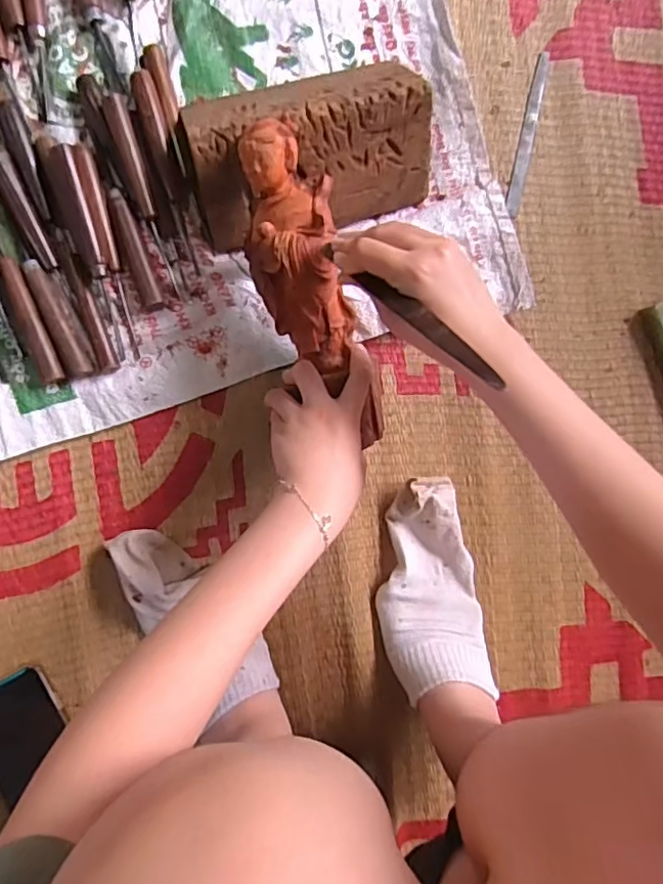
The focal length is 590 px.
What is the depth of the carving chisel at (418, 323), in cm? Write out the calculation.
Edge pixels: (356, 273), (505, 385)
Physical size ≈ 11.8 cm
Size in pixels = sqrt((505 - 356)^2 + (385 - 273)^2) = 186 px
Distance = focal length * physical size / size in pixels = 590 * 11.8 / 186 = 37.4 cm
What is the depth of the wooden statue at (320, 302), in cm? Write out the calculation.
Edge pixels: (290, 128), (364, 447)
Physical size ≈ 26.1 cm
Size in pixels = sqrt((364 - 290)^2 + (447 - 128)^2) = 327 px
Distance = focal length * physical size / size in pixels = 590 * 26.1 / 327 = 47.1 cm
